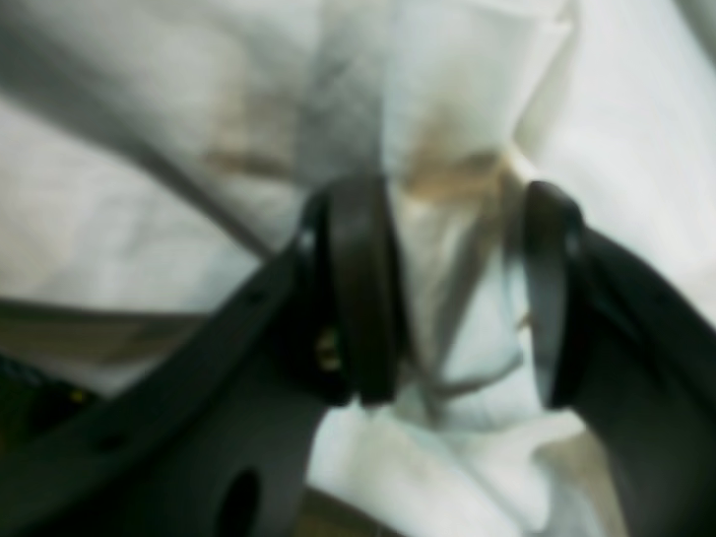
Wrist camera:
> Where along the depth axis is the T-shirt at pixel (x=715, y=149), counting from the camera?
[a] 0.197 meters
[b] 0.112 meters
b
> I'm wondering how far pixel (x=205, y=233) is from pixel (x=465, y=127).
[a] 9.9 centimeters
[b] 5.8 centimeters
b
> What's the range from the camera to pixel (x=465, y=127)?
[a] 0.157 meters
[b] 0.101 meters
b
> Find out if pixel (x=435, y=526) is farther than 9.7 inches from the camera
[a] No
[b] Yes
a
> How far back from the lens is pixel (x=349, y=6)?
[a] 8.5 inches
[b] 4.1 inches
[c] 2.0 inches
b
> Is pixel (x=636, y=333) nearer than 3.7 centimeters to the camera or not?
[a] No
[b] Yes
a
